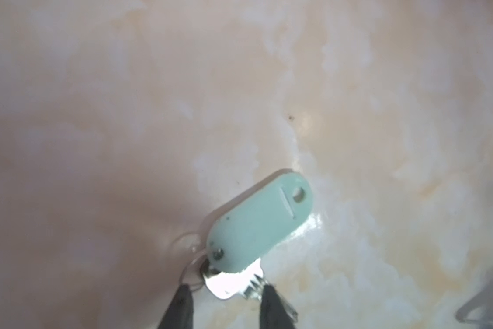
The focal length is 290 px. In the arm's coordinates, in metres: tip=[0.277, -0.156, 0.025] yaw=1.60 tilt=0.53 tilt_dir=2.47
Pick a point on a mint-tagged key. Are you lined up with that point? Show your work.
Mint-tagged key: at (253, 228)
Going straight down, the gripper lands at: (209, 272)
Gap right in the image ~ 0.017 m
Gap up in the image ~ 0.013 m
Image right, in the arm's axes = (cos(yaw), sin(yaw)) = (cos(1.60), sin(1.60)) = (-0.029, 1.000)
Image up, in the arm's axes = (-sin(yaw), cos(yaw)) = (-1.000, -0.029)
Move = gap right * image right + gap up * image up = 0.017 * (-0.029, 1.000) + 0.013 * (-1.000, -0.029) = (-0.013, 0.017) m
New position = tip + move = (0.277, -0.156) + (-0.013, 0.017) = (0.264, -0.139) m
Length of the move = sqrt((-0.013)**2 + 0.017**2) = 0.021 m
Lined up (within 0.02 m)? 0.021 >= 0.02, so no
